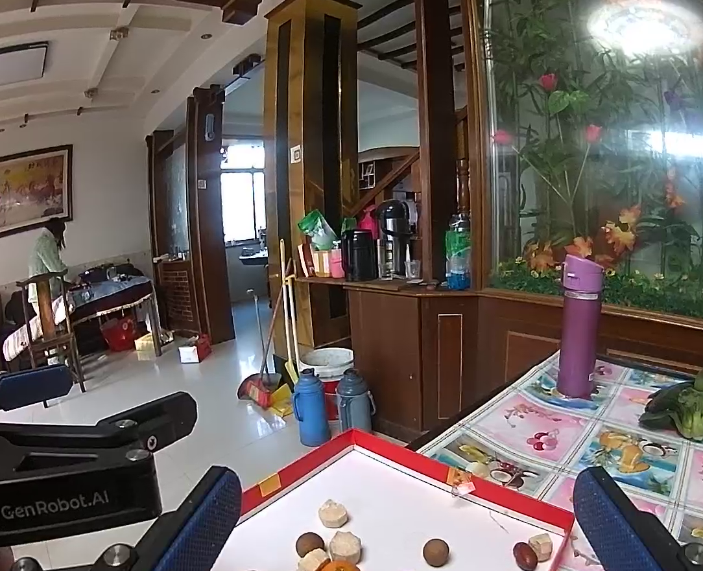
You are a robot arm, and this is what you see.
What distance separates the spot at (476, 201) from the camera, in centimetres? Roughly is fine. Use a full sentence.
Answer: From the lens, the spot at (476, 201) is about 155cm away.
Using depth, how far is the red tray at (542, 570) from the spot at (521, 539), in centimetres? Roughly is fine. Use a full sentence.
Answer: The distance separating the red tray at (542, 570) and the spot at (521, 539) is roughly 4cm.
